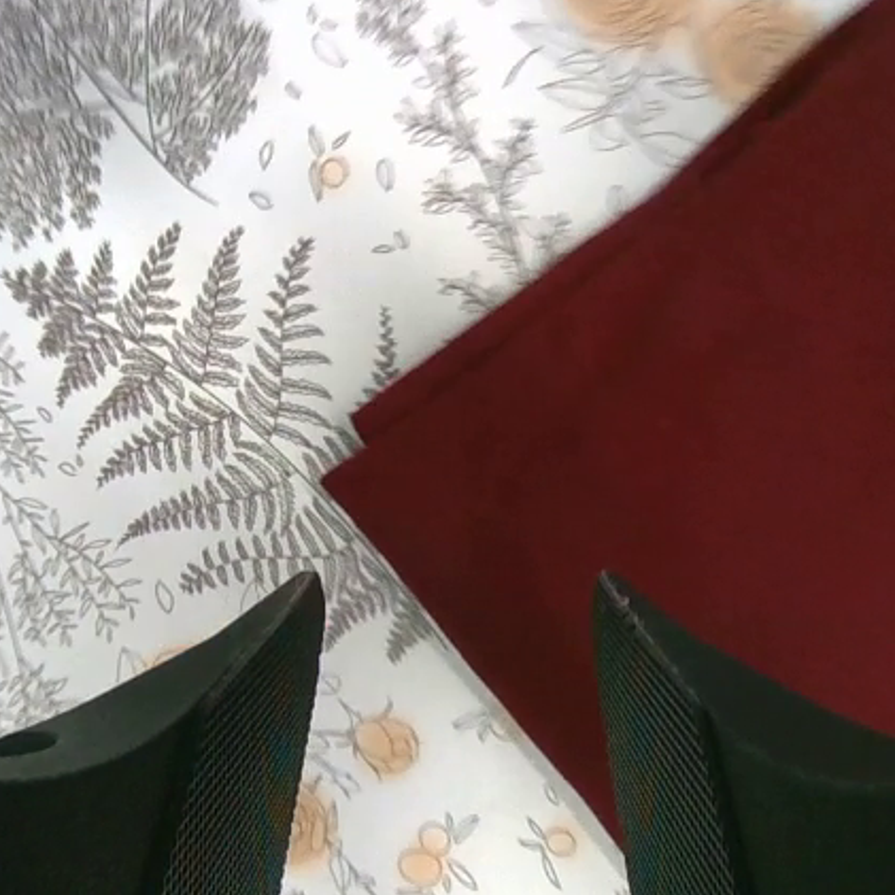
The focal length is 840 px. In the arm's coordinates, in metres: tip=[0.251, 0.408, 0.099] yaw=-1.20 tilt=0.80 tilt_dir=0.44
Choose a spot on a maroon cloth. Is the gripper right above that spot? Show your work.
Maroon cloth: pixel (823, 400)
Going straight down, the gripper lands at: (479, 532)
Error right in the picture ≈ 0.089 m
Error up in the picture ≈ 0.035 m
Picture right, in the arm's axes = (cos(yaw), sin(yaw)) = (cos(-1.20), sin(-1.20)) = (0.362, -0.932)
Picture up, in the arm's axes = (-sin(yaw), cos(yaw)) = (0.932, 0.362)
Move = error right × picture right + error up × picture up = 0.089 × (0.362, -0.932) + 0.035 × (0.932, 0.362) = (0.065, -0.070) m
Target = tip + move = (0.251, 0.408) + (0.065, -0.070) = (0.316, 0.338) m
Distance to move = √(0.065² + (-0.070)²) = 0.096 m
Lined up (within 0.02 m)? 0.096 ≥ 0.02, so no
